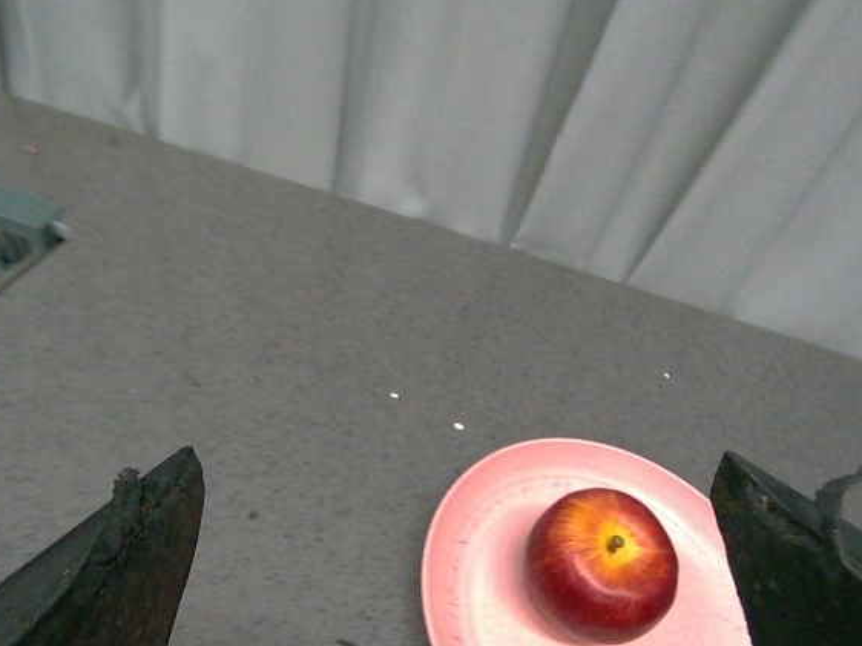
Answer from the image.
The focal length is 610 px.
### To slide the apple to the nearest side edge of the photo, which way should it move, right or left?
right

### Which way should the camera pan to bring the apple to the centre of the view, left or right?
right

